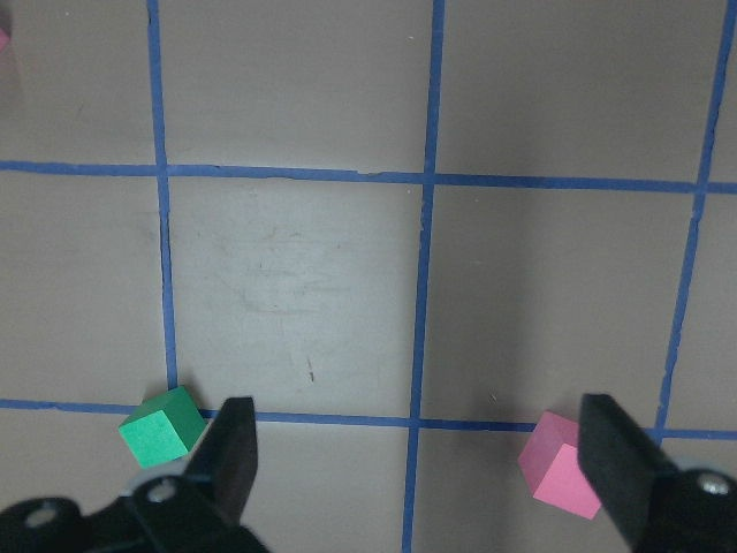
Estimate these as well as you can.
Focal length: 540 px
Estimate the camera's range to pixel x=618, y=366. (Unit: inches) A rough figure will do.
20 inches.
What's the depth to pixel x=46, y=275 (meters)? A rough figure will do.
0.51 meters.
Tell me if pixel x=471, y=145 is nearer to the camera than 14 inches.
No.
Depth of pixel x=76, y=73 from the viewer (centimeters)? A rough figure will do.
46 centimeters.
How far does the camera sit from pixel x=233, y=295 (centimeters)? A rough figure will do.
51 centimeters.
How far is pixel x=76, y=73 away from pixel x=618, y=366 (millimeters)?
557 millimeters.
